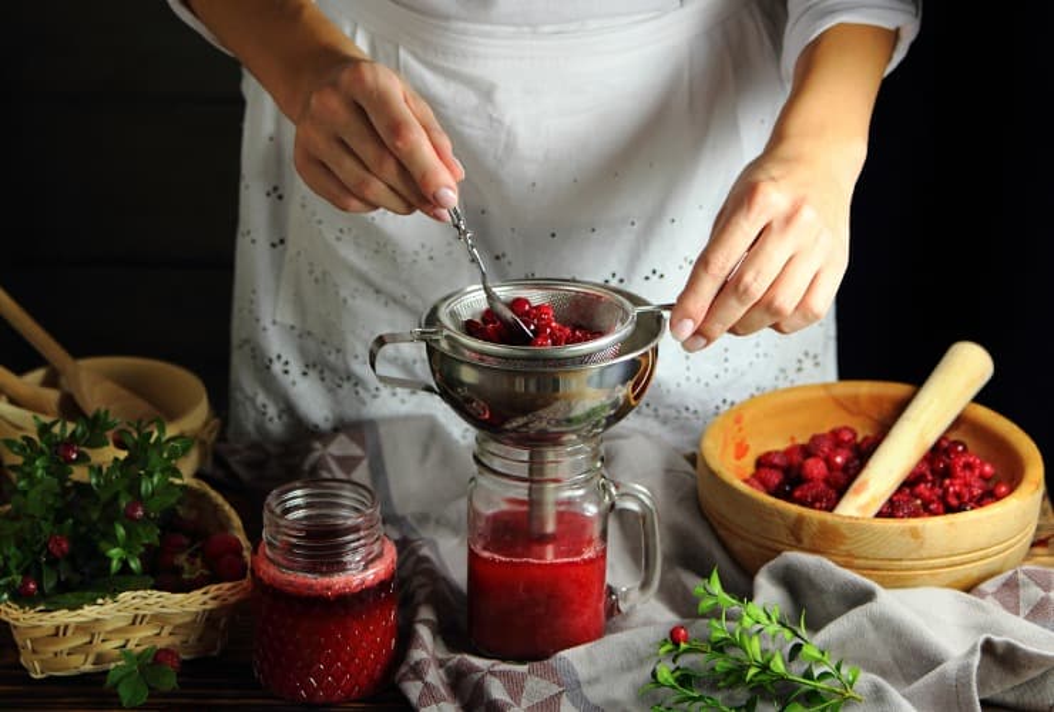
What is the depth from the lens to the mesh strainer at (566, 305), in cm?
115.6
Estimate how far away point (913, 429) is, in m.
1.376
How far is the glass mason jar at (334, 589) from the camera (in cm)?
115.1
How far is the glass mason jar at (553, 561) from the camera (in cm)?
120.5
